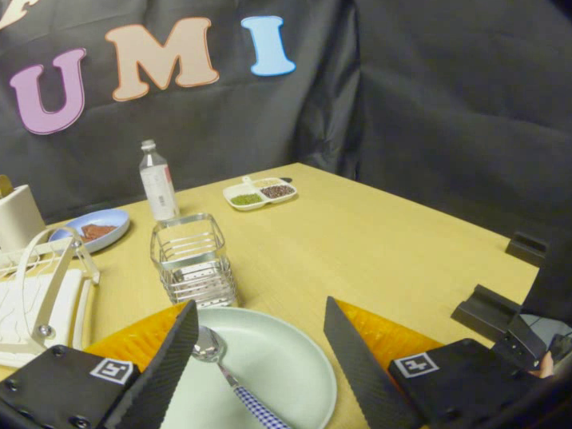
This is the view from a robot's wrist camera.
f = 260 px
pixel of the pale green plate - column 282, row 361
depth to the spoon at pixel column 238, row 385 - 18.1 centimetres
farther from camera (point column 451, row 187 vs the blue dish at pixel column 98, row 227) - Point column 451, row 187
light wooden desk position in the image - column 386, row 241
